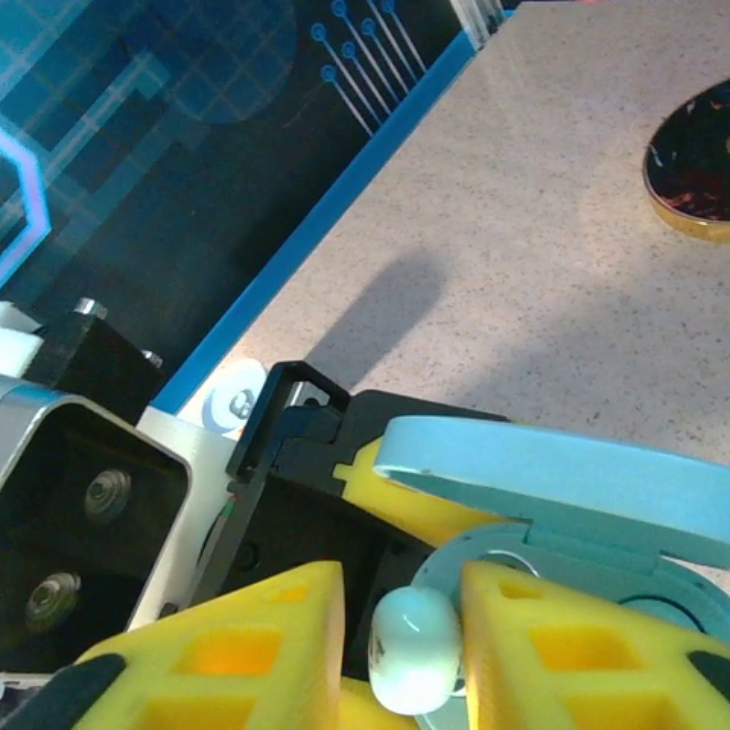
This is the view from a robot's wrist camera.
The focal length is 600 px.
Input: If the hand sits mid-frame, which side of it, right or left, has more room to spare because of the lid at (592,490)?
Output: left
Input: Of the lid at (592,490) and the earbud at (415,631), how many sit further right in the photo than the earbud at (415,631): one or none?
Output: one
